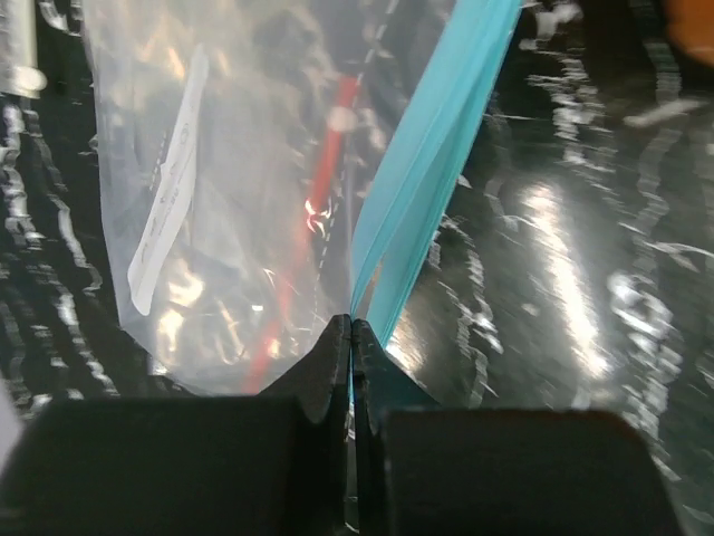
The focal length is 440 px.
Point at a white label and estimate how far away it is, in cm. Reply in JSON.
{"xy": [169, 213], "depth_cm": 33.2}
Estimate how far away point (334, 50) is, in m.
0.281
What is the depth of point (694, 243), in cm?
25.5
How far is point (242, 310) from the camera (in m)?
0.334
